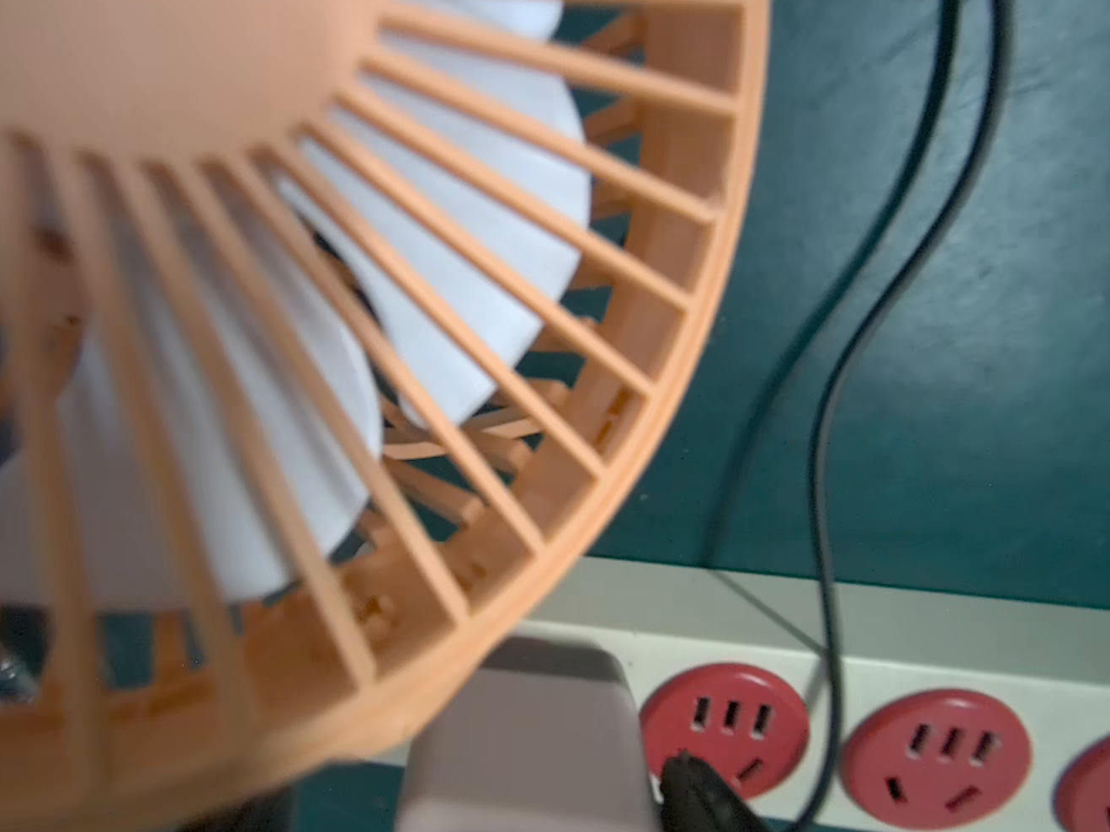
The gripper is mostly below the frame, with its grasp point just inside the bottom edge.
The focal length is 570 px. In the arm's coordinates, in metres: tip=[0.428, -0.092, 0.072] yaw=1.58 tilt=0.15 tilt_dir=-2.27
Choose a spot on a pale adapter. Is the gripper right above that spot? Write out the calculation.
Pale adapter: pixel (525, 813)
Where the gripper would land: (478, 785)
Error right in the image ≈ 0.008 m
Error up in the image ≈ 0.008 m, after correcting for the viewing angle (in raw pixels, the point is below the landing spot)
Image right, in the arm's axes = (cos(yaw), sin(yaw)) = (cos(1.58), sin(1.58)) = (-0.009, 1.000)
Image up, in the arm's axes = (-sin(yaw), cos(yaw)) = (-1.000, -0.009)
Move = error right × image right + error up × image up = 0.008 × (-0.009, 1.000) + 0.008 × (-1.000, -0.009) = (-0.008, 0.008) m
Target = tip + move = (0.428, -0.092) + (-0.008, 0.008) = (0.420, -0.084) m
Length of the move = √((-0.008)² + 0.008²) = 0.011 m
Lined up (within 0.02 m)? 0.011 < 0.02, so yes
